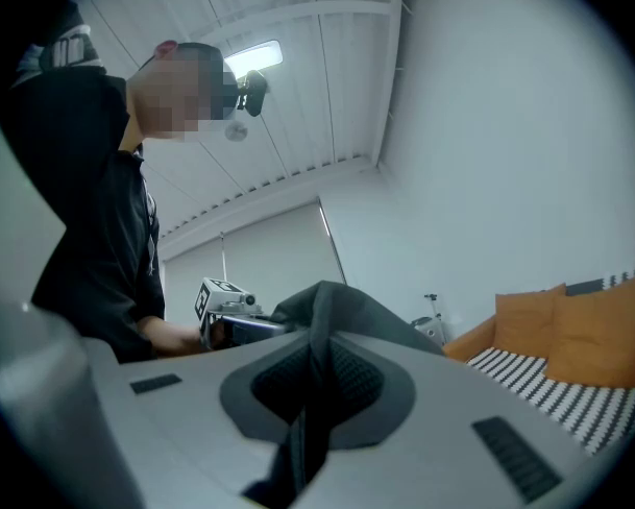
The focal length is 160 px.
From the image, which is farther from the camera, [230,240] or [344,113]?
[230,240]

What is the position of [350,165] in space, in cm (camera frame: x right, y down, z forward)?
(47.0, -125.9, 202.1)

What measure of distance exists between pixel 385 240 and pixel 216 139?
2.179 meters

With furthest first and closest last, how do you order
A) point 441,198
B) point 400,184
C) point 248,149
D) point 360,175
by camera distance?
point 360,175
point 400,184
point 248,149
point 441,198

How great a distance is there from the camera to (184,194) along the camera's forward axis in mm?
1700

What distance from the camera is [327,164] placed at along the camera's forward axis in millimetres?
2056

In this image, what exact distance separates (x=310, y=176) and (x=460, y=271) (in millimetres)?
2082

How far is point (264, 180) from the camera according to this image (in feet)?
6.641

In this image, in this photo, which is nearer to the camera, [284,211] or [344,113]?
[344,113]

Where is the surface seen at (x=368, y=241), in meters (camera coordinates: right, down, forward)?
(0.600, -0.153, 1.796)

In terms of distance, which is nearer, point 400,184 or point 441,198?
point 441,198

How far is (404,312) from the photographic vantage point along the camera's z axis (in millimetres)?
1550

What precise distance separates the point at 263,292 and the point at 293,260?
0.586 meters

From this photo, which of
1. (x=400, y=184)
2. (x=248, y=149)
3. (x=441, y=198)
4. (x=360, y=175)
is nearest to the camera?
(x=441, y=198)

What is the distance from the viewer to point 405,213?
179.3cm

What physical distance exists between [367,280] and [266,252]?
1.359 meters

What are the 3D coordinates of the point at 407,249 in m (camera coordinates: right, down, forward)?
(1.057, -0.054, 1.711)

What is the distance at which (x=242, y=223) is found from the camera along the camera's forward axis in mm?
2265

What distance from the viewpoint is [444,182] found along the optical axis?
1.088 m

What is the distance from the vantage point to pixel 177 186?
153.9cm

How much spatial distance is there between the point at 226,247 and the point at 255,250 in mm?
539

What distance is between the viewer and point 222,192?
1.943 m

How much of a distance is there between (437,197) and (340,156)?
1.372m
